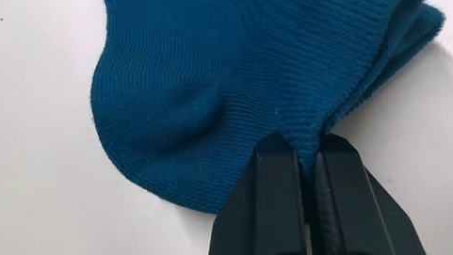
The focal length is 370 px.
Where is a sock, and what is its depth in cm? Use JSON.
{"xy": [260, 20], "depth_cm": 11.3}
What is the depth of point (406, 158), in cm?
10.8
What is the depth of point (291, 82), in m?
0.096
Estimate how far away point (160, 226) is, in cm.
11.1
